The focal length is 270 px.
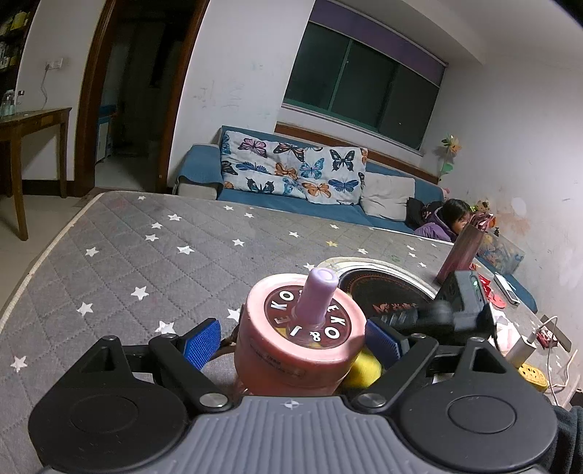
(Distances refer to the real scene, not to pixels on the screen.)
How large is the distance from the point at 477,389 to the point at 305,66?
3.09 metres

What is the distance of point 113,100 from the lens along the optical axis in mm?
2799

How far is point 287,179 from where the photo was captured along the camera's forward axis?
1.96 metres

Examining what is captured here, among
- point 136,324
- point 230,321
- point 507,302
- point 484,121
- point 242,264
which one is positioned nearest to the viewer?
point 136,324

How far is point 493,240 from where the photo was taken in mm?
2004

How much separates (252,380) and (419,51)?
377.8cm

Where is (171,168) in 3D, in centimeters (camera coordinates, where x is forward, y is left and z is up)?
(199.9, 100.6, 72.6)

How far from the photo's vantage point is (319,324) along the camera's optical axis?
159 millimetres

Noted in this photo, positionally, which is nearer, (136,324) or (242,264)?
(136,324)

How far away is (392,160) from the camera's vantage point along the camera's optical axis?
2742 mm

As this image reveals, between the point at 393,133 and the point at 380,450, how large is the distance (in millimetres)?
3481

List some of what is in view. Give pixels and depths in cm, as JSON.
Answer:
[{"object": "round black-and-white cooker plate", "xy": [386, 292], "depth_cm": 52.2}, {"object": "grey star-patterned mattress", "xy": [146, 255], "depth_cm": 38.4}, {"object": "container", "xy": [301, 339], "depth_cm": 14.6}, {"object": "lilac spout", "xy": [315, 297], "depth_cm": 15.0}]

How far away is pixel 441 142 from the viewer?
2.74m

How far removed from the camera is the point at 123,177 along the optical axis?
245.1 centimetres

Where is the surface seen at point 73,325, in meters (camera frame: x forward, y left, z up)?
(0.228, 0.253, -0.079)

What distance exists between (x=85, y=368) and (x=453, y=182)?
10.818 feet

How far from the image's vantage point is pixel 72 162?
1680 millimetres

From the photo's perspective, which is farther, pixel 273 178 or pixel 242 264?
pixel 273 178
